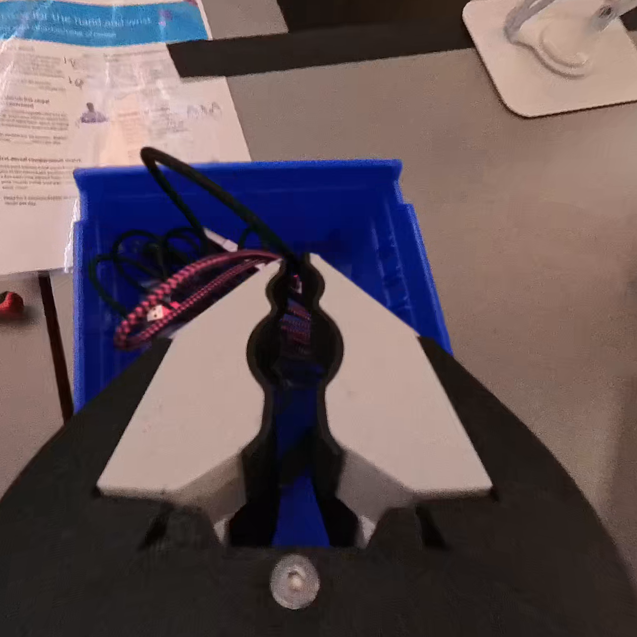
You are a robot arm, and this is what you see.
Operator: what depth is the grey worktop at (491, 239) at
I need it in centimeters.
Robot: 40.7 centimeters
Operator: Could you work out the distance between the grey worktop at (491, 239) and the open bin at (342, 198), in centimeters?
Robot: 18.5 centimeters
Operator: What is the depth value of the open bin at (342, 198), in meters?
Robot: 0.302 meters
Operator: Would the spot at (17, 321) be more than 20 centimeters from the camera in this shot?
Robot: yep
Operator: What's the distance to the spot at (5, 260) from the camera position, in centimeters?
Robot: 28.7 centimeters
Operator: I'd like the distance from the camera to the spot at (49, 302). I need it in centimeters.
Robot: 31.5 centimeters
